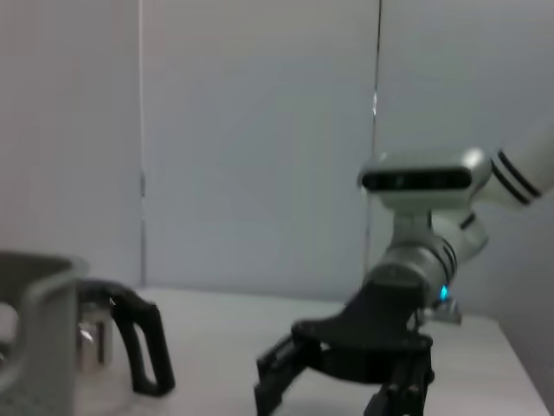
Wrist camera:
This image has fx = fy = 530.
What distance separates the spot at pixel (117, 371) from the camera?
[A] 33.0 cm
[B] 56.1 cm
[B]
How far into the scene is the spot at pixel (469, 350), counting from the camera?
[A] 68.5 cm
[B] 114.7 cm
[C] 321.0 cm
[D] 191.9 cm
[A]
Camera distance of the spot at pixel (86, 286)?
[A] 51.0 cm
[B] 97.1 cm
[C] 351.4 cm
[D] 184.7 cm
[A]
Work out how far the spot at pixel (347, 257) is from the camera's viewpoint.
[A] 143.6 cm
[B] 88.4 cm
[B]
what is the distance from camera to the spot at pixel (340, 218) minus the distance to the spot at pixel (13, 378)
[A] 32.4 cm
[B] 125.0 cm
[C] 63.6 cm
[C]
